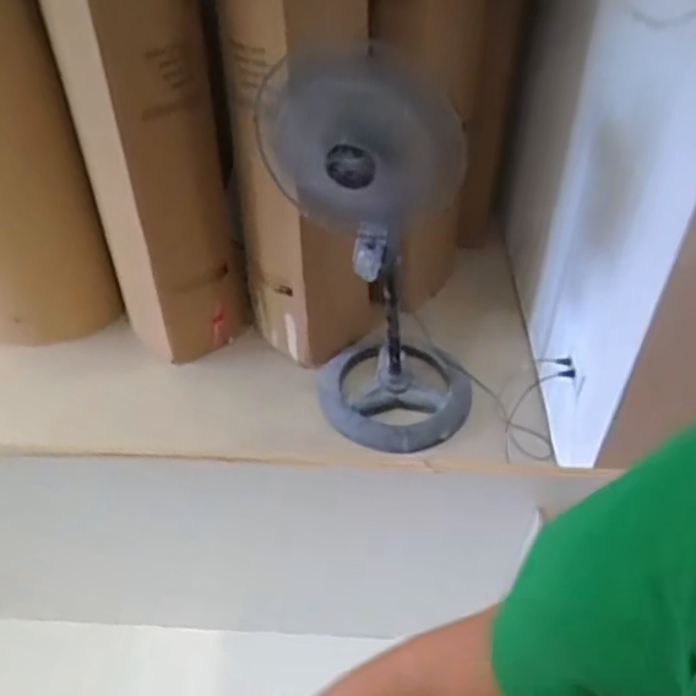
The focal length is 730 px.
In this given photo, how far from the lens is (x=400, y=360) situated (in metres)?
1.999

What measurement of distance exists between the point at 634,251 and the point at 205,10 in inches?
39.30

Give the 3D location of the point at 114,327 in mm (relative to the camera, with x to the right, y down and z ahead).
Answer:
(-713, -62, 2221)

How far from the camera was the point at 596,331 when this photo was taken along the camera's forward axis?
1650 millimetres

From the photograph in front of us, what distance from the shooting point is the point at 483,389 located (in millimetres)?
2128

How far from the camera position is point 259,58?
1.492m

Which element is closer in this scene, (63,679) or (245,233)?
(63,679)

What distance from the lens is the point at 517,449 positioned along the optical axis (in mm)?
1875

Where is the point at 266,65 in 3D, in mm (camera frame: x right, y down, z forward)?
(-169, -585, 1501)

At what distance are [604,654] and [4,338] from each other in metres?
2.304

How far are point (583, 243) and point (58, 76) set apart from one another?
122.5 centimetres

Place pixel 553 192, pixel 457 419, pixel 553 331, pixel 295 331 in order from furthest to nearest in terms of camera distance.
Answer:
1. pixel 553 192
2. pixel 295 331
3. pixel 457 419
4. pixel 553 331

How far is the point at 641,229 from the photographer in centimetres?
147.0

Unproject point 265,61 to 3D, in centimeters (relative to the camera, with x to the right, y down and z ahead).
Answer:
(-17.0, -58.8, 149.1)

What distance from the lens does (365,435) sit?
1.878m

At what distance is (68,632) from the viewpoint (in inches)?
56.41

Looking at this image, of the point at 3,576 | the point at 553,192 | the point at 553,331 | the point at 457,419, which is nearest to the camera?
the point at 3,576

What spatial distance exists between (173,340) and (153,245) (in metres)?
0.320

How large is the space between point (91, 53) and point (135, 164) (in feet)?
0.879

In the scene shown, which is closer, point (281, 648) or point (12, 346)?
point (281, 648)

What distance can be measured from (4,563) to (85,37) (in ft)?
3.423

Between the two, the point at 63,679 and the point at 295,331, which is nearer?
the point at 63,679

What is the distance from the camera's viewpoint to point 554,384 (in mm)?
1712
